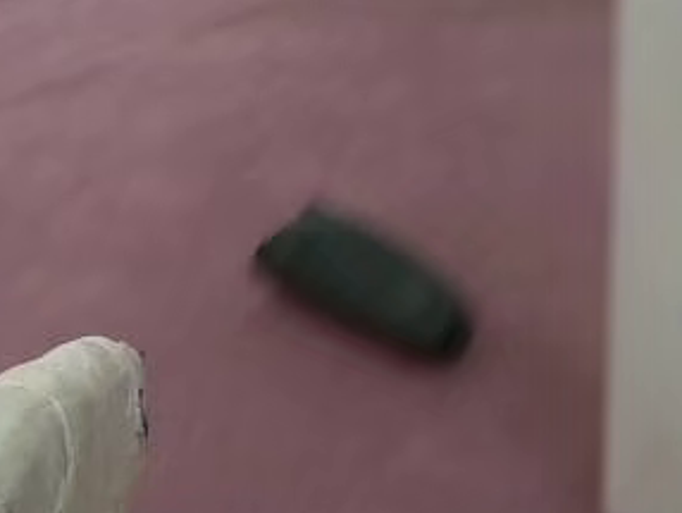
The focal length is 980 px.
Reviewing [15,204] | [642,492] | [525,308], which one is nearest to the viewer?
[642,492]

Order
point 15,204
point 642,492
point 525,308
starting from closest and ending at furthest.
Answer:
point 642,492, point 525,308, point 15,204

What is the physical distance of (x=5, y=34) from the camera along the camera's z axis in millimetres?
438

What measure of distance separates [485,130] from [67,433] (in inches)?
9.12

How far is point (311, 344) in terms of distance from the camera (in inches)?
9.29

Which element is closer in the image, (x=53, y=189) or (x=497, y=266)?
(x=497, y=266)

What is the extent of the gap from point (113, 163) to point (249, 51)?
7.8cm

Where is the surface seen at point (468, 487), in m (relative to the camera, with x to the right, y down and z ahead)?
(0.026, 0.046, 0.193)

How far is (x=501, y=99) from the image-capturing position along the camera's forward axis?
312mm

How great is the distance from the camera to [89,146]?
0.34 meters

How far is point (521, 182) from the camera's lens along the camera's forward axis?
273mm

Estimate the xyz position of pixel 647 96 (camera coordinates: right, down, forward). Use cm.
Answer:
(4.0, -2.1, 12.6)

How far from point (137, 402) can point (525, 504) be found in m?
0.11

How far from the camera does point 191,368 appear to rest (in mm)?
239

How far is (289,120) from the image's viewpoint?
1.073ft

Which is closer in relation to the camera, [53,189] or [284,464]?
[284,464]

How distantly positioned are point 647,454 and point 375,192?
139 millimetres

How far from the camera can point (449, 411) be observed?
210mm

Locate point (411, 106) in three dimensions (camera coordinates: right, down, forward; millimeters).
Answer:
(24, -49, 319)

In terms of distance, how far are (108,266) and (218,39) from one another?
14.0cm

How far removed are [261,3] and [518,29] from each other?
0.12m

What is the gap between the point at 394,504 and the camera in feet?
0.64

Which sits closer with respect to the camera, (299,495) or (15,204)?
(299,495)
